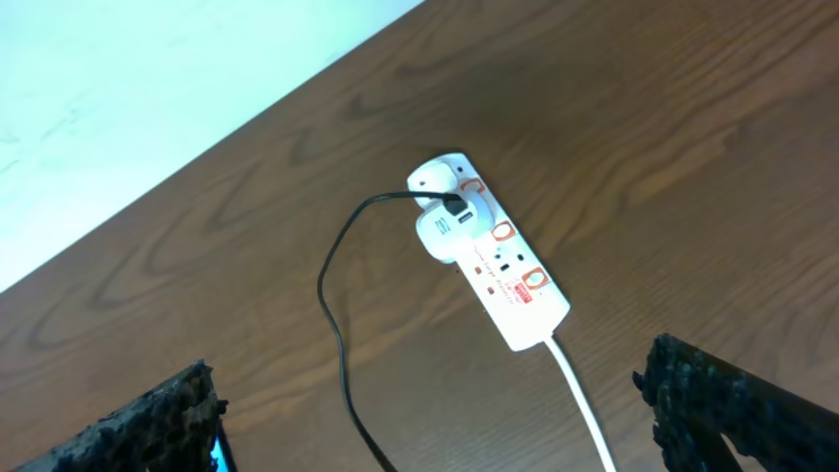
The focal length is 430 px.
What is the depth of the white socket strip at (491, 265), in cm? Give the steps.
Physical size: about 20.7 cm
Edge pixels: (420, 166), (545, 338)
Size in the image = sqrt((545 - 420)^2 + (338 - 166)^2) = 213 px
Depth = focal length * physical size / size in the image = 430 * 20.7 / 213 = 41.8 cm
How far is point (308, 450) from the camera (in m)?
0.43
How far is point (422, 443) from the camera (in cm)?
40.1
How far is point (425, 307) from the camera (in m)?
0.43
